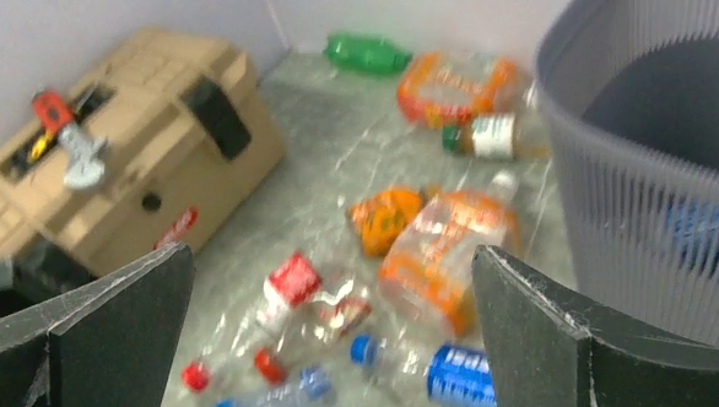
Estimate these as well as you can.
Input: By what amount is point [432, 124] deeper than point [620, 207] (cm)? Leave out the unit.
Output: 40.6
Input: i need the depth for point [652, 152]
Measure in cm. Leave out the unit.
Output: 50.7
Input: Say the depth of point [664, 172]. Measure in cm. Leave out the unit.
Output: 27.3
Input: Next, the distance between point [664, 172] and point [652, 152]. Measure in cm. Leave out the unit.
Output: 26.7
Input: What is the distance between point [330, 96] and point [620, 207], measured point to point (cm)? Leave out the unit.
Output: 62.1
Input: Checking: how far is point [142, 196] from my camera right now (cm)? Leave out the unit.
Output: 62.5
